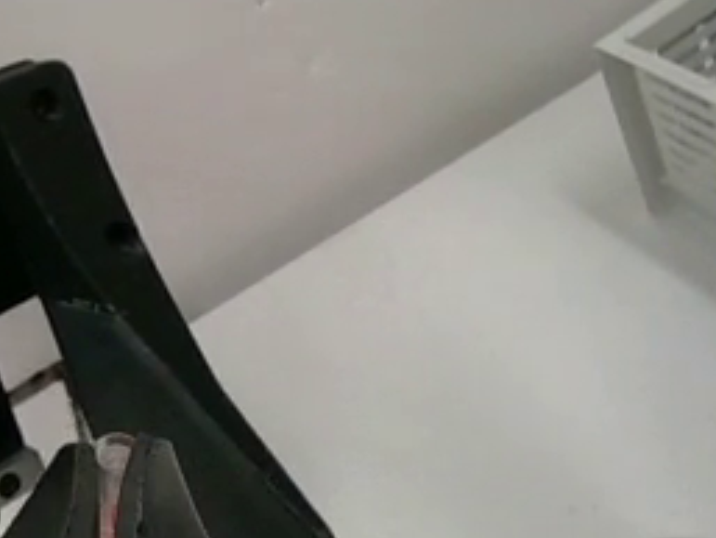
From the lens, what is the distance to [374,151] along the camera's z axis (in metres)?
0.862

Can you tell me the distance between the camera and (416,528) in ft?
1.996

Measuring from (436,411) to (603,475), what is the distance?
11.4 cm

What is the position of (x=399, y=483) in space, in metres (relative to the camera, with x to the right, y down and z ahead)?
(0.022, 0.123, 0.636)

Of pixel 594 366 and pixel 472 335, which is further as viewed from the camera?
pixel 472 335

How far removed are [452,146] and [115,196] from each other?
670 millimetres

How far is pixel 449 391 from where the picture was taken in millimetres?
673

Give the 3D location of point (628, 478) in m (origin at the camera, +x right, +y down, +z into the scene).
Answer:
(0.133, 0.106, 0.580)

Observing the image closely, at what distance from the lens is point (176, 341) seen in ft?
0.714

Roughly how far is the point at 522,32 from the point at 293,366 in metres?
0.311

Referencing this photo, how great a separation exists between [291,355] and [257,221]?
14.2 centimetres

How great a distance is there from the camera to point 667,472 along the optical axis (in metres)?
0.575

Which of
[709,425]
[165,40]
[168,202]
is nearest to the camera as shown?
[709,425]

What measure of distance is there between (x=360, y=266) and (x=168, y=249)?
0.153 meters

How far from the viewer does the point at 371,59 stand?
32.56 inches

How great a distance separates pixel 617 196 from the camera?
0.744 meters

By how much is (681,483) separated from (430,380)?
6.66 inches

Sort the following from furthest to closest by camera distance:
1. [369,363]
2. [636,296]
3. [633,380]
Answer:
[369,363], [636,296], [633,380]

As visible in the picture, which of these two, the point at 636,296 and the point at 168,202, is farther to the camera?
the point at 168,202

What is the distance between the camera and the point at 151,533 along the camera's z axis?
0.334ft

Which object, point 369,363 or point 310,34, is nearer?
point 369,363

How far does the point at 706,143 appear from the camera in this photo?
0.619 meters

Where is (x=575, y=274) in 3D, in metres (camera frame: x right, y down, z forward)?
(0.129, 0.004, 0.704)
